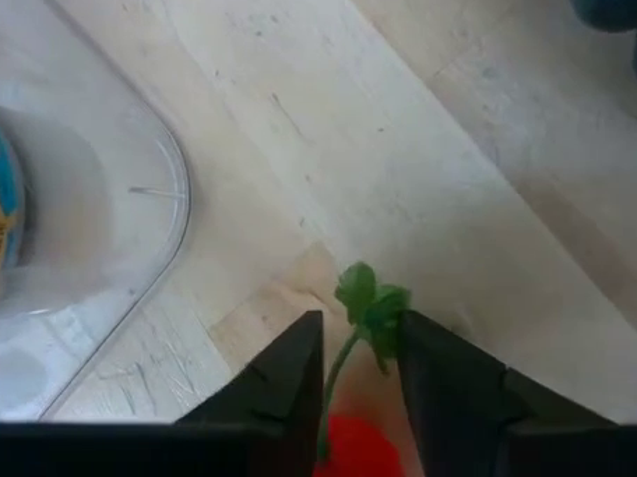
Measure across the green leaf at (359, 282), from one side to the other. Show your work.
Real size ≈ 1.1 cm
Edges: (346, 306), (369, 266)
Size in pixels = √((369 − 346)² + (306 − 266)²) = 46 px
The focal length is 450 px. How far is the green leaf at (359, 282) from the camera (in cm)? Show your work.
Distance = focal length × real size ÷ size in pixels = 450 × 1.1 ÷ 46 = 10.8 cm
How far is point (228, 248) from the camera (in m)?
0.112
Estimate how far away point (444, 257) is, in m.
0.097
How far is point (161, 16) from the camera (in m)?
0.116
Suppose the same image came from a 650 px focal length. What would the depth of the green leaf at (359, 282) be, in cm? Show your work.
Distance = focal length × real size ÷ size in pixels = 650 × 1.1 ÷ 46 = 15.5 cm
